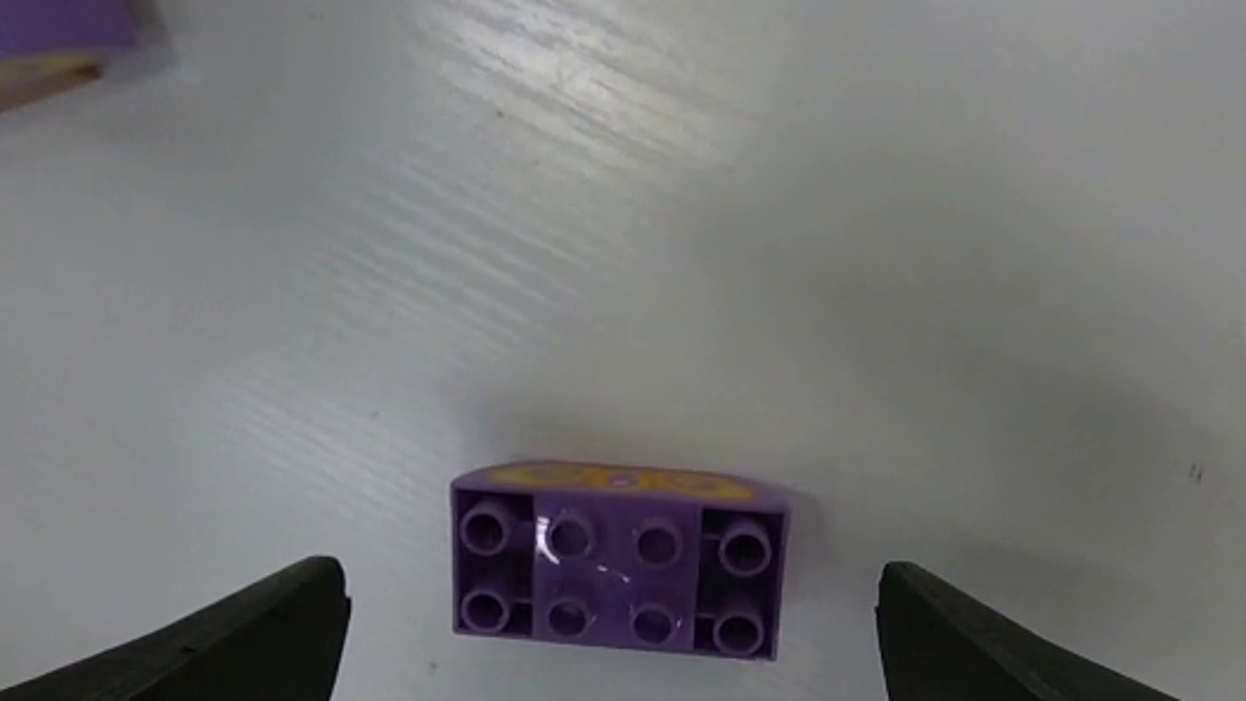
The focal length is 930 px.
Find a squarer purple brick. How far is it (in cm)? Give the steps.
Location: (631, 557)
Edges: (453, 542), (783, 570)
Span in the image = sqrt((783 - 453)^2 + (570 - 542)^2) = 331 px
Real span: about 6.0 cm
Distance = focal length * real span / span in the image = 930 * 6.0 / 331 = 16.9 cm
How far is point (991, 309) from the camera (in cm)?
17.1
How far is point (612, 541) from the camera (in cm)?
16.7
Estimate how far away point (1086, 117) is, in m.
0.160
